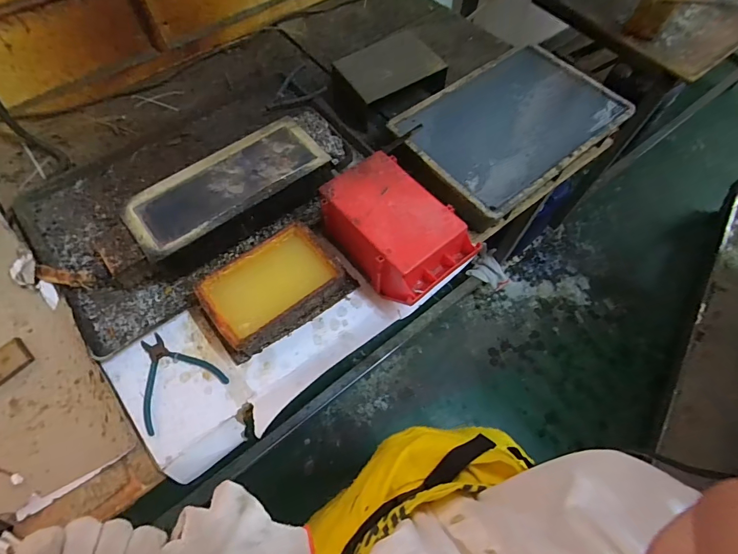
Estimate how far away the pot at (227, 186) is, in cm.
70.4
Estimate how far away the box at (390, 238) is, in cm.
64.4
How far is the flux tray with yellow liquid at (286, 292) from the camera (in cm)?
63.3
